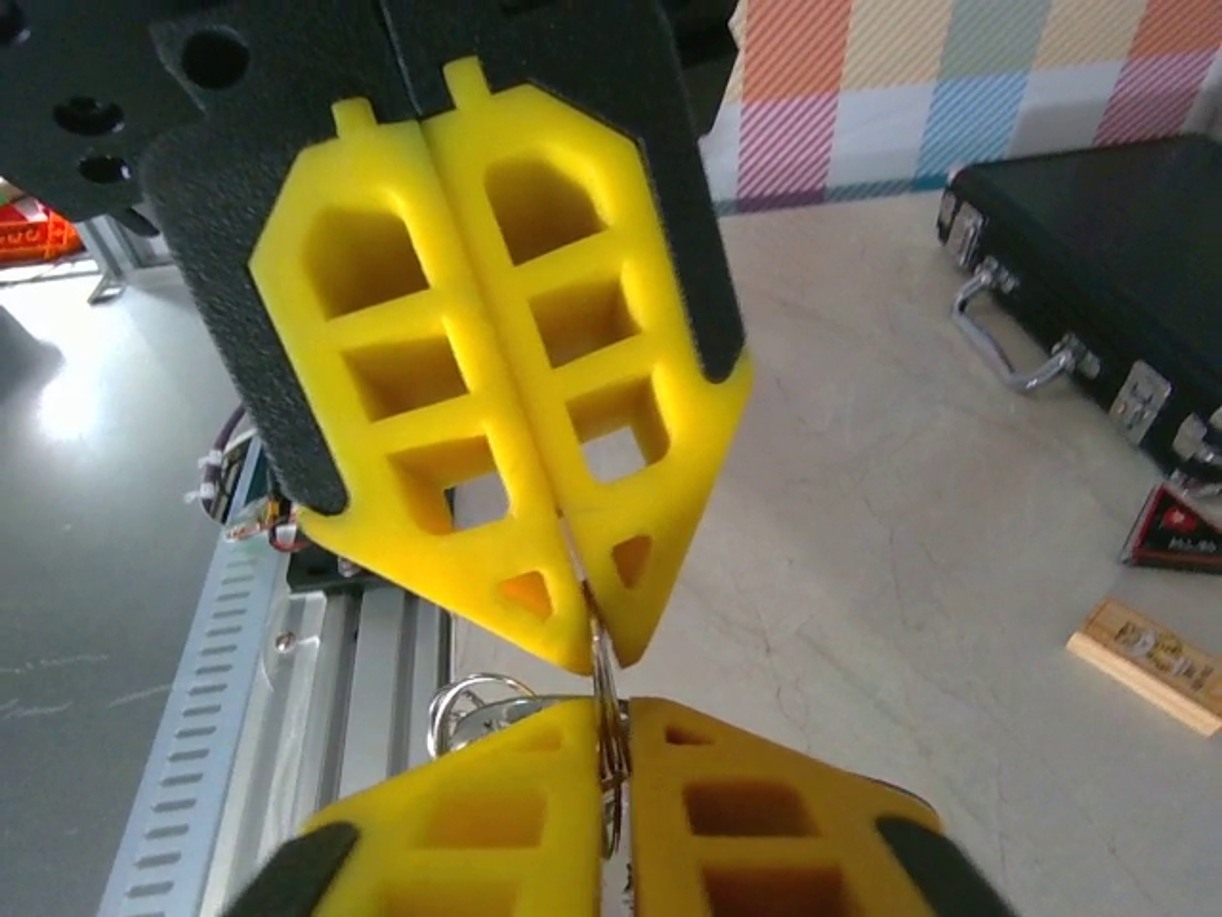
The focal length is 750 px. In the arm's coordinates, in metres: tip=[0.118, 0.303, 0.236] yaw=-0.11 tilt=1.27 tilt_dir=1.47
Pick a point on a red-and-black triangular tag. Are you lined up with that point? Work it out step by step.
Red-and-black triangular tag: pixel (1173, 535)
Spot straight below the gripper: (614, 744)
Offset right in the image ≈ 0.276 m
Offset up in the image ≈ 0.203 m
Image right, in the arm's axes = (cos(yaw), sin(yaw)) = (cos(-0.11), sin(-0.11)) = (0.994, -0.110)
Image up, in the arm's axes = (-sin(yaw), cos(yaw)) = (0.110, 0.994)
Move = offset right · image right + offset up · image up = 0.276 · (0.994, -0.110) + 0.203 · (0.110, 0.994) = (0.297, 0.171) m
Goal = tip + move = (0.118, 0.303) + (0.297, 0.171) = (0.415, 0.474) m
Length of the move = √(0.297² + 0.171²) = 0.343 m
Lined up (within 0.02 m)? 0.343 ≥ 0.02, so no
